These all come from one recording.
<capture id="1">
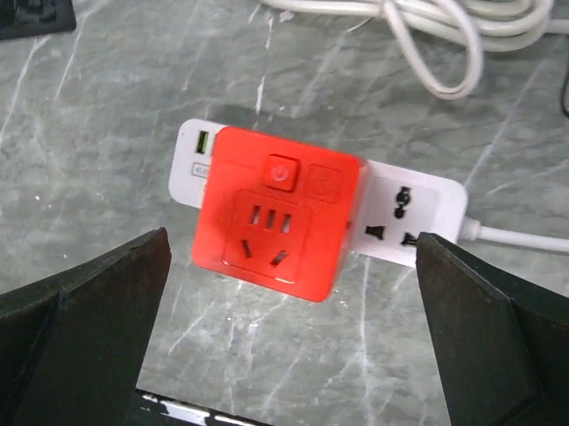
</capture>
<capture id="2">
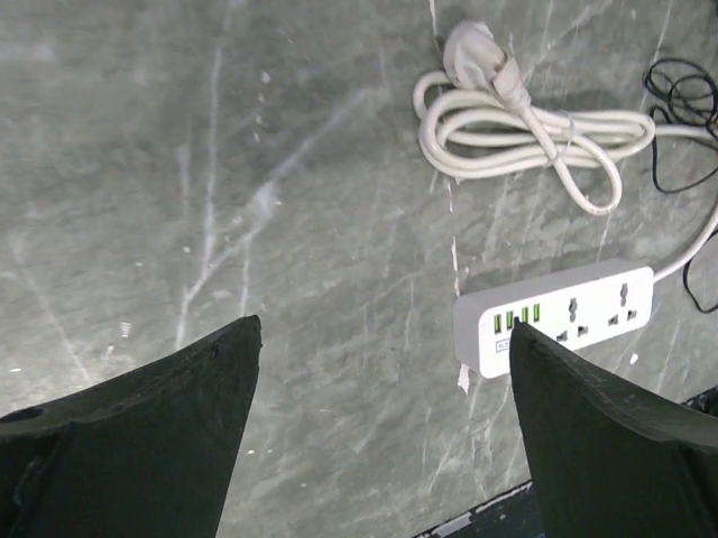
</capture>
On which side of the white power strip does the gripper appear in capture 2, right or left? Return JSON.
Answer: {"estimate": "left"}
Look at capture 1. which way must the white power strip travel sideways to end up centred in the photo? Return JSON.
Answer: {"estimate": "left"}
